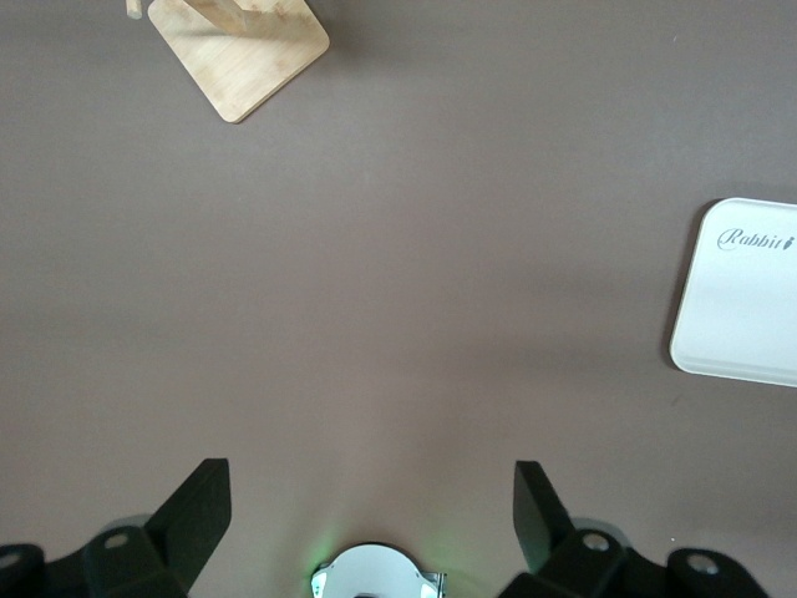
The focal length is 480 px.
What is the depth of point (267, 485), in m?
0.698
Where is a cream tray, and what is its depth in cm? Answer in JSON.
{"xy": [746, 300], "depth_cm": 59.4}
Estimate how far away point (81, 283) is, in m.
0.650
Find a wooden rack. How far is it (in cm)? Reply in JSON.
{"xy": [242, 49], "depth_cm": 56.7}
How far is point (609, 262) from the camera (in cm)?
59.9
